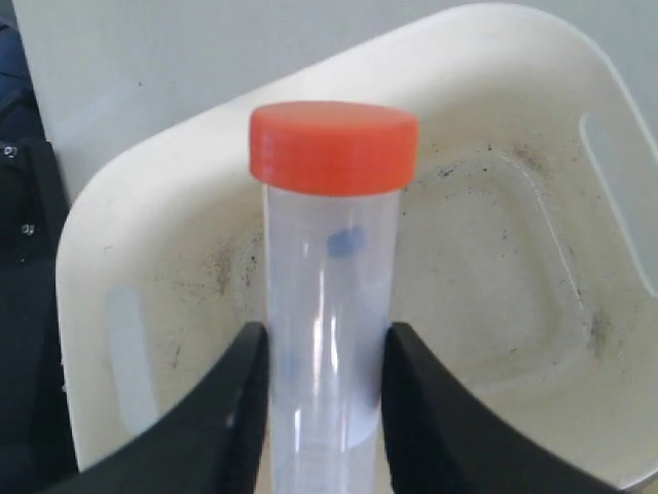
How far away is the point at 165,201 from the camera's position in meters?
0.271

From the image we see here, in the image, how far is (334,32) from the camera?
351 mm

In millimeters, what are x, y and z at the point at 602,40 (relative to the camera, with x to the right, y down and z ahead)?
(169, -114, 314)

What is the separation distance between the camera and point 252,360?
9.6 cm

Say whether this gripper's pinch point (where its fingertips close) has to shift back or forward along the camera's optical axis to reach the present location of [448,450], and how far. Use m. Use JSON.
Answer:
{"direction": "back", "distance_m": 0.051}

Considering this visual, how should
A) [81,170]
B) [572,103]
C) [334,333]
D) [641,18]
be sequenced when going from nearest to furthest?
[334,333] < [572,103] < [641,18] < [81,170]

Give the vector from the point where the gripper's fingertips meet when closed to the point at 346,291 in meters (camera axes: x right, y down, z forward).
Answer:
(0.005, -0.017, -0.005)

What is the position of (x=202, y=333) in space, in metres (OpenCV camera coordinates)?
(-0.082, 0.071, 0.334)

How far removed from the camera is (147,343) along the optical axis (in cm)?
27.9

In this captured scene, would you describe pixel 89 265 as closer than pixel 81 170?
Yes

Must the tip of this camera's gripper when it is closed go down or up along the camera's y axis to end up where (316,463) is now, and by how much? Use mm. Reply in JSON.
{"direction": "down", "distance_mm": 29}

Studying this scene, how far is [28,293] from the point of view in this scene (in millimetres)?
341

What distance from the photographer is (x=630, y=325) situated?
0.270 meters

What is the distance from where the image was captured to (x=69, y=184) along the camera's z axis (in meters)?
0.386

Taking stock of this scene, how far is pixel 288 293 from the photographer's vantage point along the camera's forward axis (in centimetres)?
11.8

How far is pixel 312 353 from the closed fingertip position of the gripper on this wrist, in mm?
4

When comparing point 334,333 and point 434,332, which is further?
point 434,332

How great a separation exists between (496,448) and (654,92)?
12.05 inches

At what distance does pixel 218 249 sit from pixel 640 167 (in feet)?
0.848

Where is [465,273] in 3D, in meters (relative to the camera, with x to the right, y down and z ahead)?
(0.086, 0.030, 0.317)

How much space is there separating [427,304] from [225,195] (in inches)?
5.62

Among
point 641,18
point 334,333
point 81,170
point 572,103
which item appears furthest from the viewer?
point 81,170

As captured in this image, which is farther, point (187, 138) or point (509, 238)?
point (509, 238)

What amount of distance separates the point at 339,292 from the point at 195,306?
241 mm

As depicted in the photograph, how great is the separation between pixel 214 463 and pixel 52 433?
1.147 feet

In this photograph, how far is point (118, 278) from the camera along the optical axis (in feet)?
0.868

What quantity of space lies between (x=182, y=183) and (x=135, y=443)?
21.1 cm
